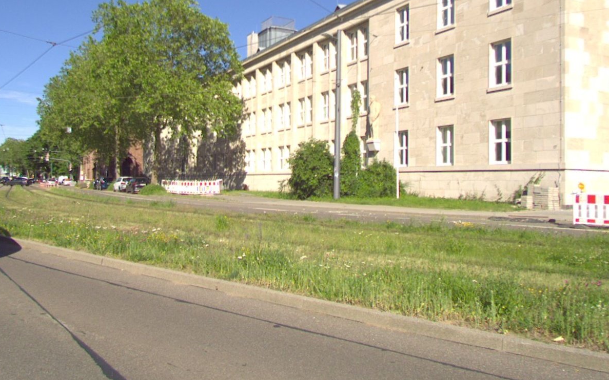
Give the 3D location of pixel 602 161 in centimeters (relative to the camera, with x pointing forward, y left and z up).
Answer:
(2296, -1220, 121)

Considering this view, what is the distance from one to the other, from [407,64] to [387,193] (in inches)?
299

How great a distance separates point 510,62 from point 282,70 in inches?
873

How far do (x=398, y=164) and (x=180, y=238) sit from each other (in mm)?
21615

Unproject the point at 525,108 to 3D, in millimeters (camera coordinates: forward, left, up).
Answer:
(23330, -9401, 3473)

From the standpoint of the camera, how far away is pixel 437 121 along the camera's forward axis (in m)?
27.6

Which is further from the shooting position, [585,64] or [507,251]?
[585,64]

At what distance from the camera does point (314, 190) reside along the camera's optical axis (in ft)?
93.8

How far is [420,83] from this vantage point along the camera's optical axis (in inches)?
1129

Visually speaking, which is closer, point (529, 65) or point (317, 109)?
point (529, 65)

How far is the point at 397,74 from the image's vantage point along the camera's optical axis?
99.7ft

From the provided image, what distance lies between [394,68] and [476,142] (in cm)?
731

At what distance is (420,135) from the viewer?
28.6 metres

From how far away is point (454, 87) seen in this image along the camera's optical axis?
2654cm

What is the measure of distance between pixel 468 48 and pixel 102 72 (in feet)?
82.8

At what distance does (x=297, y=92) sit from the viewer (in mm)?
40574

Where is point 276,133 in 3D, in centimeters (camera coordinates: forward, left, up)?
(4345, 241, 465)

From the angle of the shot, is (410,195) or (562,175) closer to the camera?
(562,175)

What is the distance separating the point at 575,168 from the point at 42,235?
20141mm

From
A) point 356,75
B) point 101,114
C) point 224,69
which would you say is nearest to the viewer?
point 356,75

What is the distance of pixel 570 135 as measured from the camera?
2196cm

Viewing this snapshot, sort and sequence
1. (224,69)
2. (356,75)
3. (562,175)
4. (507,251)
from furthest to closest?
(224,69)
(356,75)
(562,175)
(507,251)

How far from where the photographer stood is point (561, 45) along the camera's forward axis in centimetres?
2189
